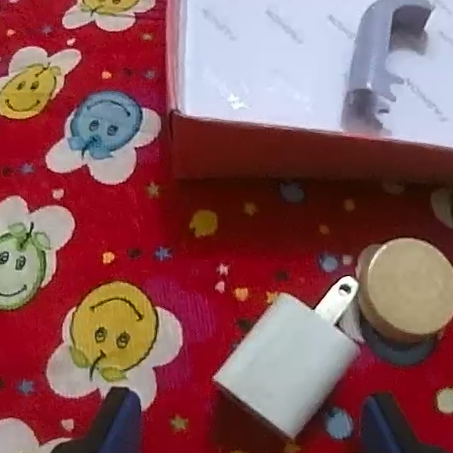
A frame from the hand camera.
(1) Which way does the round disc travel if it's shoved outward, away from the photo's middle, right or left?
Solution: right
(2) After turning the image a quarter turn clockwise, would the white charger plug sit below or above the round disc?
Solution: above
